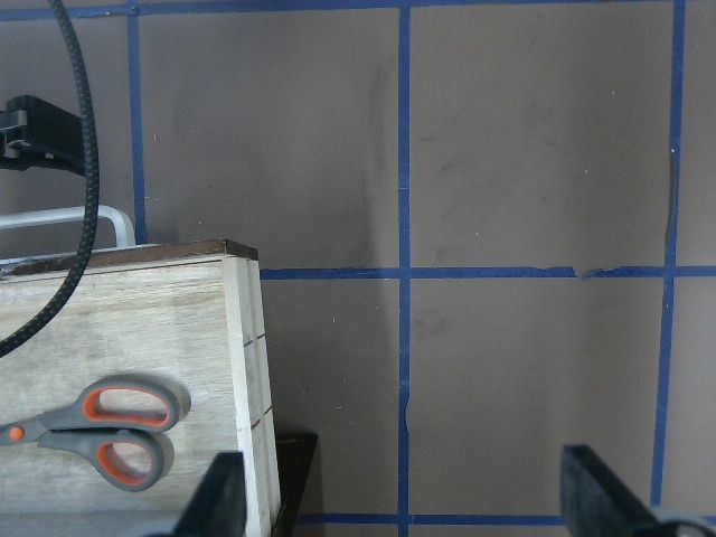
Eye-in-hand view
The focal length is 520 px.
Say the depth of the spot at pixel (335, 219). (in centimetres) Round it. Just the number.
47
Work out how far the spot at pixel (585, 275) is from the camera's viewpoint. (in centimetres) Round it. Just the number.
47
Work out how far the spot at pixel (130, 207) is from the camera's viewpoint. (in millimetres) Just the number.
481
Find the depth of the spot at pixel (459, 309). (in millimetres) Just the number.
479
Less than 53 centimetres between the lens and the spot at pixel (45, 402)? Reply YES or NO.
YES
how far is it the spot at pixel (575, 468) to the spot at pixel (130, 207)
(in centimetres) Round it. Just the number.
45
